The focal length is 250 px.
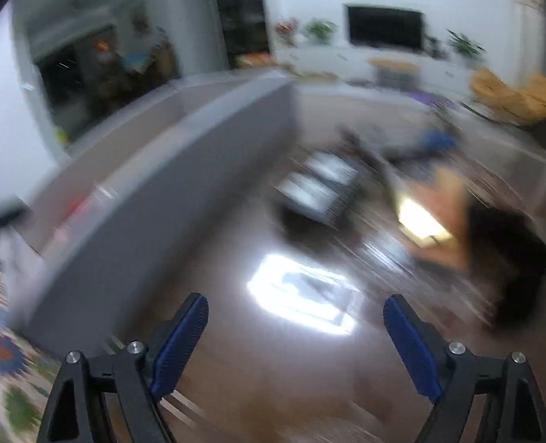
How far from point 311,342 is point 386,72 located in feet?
8.99

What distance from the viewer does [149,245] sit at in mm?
195

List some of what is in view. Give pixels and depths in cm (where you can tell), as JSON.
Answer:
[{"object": "patterned rug", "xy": [6, 355]}, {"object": "box wall", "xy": [162, 195], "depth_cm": 19.7}]

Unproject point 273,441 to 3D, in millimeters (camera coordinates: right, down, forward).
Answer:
(-4, 143, 112)

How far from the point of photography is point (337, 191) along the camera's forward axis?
8.50 inches

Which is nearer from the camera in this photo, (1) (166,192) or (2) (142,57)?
(1) (166,192)

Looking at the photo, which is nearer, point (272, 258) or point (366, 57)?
point (272, 258)

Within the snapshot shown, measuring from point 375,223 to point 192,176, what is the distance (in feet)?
0.60

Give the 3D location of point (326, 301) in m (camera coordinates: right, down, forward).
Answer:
(0.041, 0.062, 0.181)

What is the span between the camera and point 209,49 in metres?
3.27

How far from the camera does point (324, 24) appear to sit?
7.065 ft

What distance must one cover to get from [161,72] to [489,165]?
458.8 centimetres

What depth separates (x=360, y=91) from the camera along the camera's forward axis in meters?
2.01

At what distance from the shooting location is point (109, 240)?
0.15 metres

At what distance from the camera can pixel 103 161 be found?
363 millimetres

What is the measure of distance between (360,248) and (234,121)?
0.620 feet

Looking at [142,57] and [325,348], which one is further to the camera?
[142,57]

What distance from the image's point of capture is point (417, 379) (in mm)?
61
